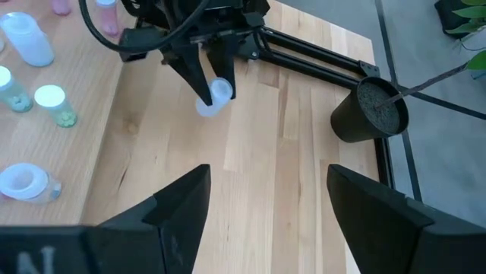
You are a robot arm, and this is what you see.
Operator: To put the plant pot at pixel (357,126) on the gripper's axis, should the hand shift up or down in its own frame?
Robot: Down.
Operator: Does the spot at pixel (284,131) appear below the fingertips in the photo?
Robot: No.
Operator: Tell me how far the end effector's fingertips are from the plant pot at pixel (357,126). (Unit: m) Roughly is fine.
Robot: 0.40 m.
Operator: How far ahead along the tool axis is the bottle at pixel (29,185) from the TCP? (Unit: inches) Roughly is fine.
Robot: 4 in.
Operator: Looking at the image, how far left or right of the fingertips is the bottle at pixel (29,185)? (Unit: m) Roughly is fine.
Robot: Left: 0.21 m.
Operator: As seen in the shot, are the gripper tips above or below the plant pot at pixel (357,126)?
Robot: Below.
